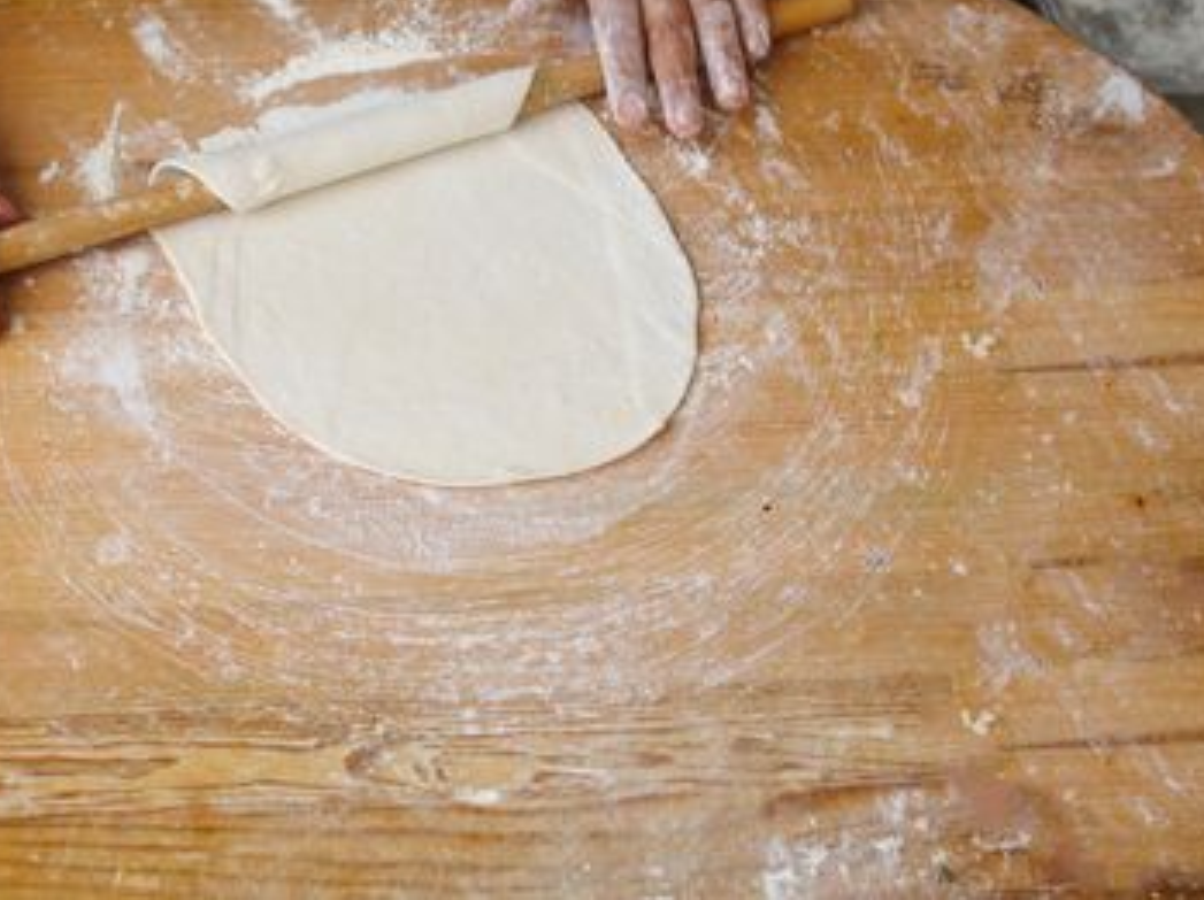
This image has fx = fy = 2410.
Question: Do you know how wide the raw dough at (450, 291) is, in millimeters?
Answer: 290 mm

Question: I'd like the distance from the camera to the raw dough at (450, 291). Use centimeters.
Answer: 130 cm

